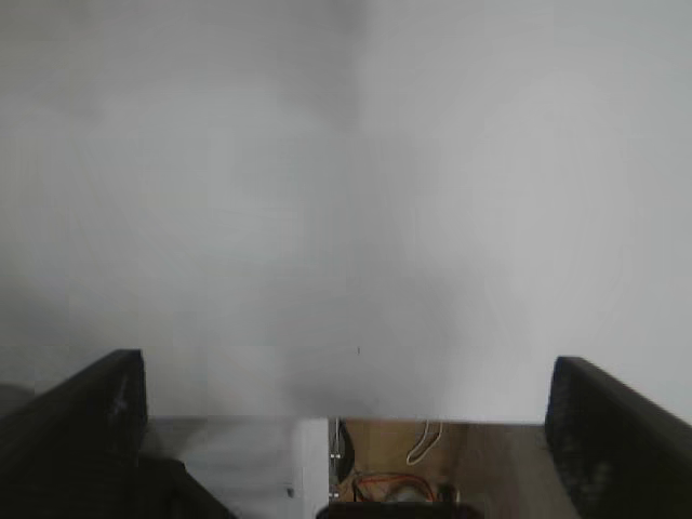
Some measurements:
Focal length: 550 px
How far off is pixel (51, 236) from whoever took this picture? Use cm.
27.4 centimetres

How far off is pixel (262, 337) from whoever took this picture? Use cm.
30.0 centimetres

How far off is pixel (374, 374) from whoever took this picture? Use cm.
31.0 centimetres

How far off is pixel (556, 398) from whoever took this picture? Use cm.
12.0 centimetres

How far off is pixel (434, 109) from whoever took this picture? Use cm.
24.8 centimetres

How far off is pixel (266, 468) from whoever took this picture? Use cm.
57.2 centimetres

